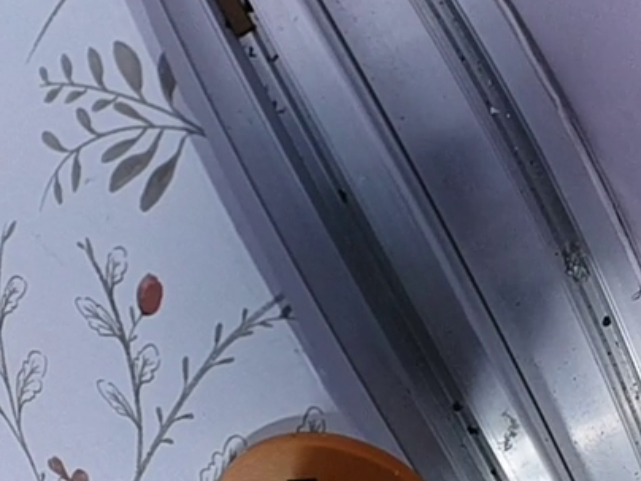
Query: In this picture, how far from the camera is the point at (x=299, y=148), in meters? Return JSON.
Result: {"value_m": 0.114}
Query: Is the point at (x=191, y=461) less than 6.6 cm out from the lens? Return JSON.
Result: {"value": false}
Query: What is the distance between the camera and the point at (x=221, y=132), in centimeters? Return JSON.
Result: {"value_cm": 10.4}
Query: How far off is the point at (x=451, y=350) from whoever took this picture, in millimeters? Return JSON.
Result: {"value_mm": 105}
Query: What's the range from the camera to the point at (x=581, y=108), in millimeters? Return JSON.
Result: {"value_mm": 120}
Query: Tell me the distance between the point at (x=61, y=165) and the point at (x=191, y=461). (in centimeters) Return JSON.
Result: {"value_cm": 6.5}
